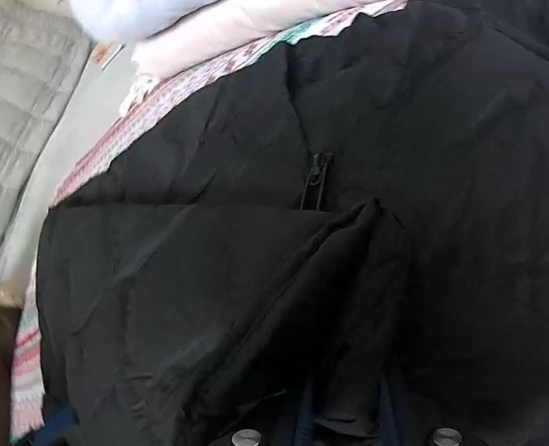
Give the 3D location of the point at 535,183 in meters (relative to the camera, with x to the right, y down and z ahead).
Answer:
(0.095, -0.017, 0.118)

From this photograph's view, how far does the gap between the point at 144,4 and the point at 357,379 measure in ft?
1.187

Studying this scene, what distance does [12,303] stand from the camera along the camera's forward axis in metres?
0.590

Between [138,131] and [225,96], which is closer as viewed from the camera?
[225,96]

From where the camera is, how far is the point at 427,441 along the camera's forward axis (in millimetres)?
72

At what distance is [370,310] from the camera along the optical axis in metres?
0.118

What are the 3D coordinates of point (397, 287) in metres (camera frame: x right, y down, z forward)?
(0.040, 0.021, 0.121)

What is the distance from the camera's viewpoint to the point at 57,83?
1182 millimetres

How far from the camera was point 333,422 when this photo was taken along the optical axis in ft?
0.344

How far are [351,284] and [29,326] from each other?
0.562 meters

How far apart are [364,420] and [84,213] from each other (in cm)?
30.2

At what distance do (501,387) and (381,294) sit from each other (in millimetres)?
58

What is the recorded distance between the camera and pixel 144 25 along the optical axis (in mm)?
337

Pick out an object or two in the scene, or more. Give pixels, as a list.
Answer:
- folded-over sleeve (236, 292)
- jacket (533, 205)

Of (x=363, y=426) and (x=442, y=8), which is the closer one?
(x=363, y=426)

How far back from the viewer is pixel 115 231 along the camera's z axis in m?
0.273

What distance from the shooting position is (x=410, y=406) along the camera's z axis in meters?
0.088

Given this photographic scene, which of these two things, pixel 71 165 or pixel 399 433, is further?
pixel 71 165
